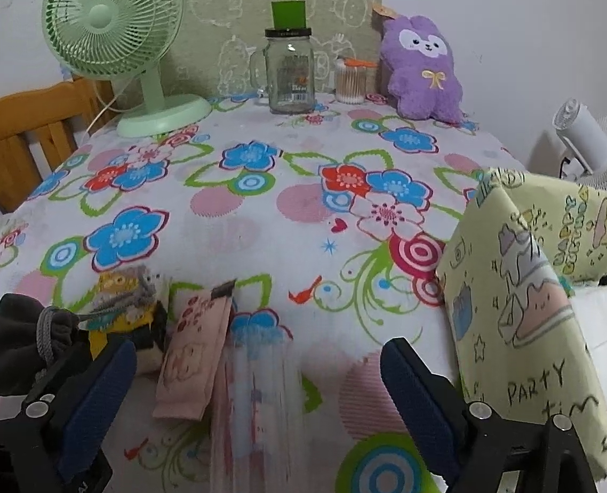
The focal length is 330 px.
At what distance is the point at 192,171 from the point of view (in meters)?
0.357

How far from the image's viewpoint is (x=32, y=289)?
215 mm

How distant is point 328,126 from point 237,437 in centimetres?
41.9

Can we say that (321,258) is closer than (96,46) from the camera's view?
Yes

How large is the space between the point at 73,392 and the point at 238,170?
0.314 meters

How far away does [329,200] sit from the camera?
1.009 feet

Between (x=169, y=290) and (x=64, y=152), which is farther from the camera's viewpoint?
(x=64, y=152)

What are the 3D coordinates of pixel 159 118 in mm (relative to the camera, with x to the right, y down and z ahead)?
(-221, -206, 456)

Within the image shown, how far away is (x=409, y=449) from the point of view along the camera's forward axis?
0.142m

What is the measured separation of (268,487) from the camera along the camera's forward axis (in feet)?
0.380

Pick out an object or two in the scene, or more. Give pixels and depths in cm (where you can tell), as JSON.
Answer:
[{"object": "cotton-swab cup", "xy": [351, 83], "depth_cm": 51.9}, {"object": "purple plush", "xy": [421, 67], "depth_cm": 45.6}, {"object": "pink packet", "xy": [191, 355], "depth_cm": 16.9}, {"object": "clear plastic packet", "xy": [261, 419]}, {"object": "green fan", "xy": [117, 30], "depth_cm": 30.8}, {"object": "yellow cartoon-print fabric bin", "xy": [570, 302]}]

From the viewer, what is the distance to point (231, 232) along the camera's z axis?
271mm

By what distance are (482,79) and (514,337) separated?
0.679 m

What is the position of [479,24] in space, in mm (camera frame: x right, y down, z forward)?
(381, -449, 491)

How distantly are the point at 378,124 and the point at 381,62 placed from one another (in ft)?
0.654

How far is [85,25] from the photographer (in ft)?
0.935

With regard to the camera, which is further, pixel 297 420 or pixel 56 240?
pixel 56 240

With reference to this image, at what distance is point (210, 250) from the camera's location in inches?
10.02
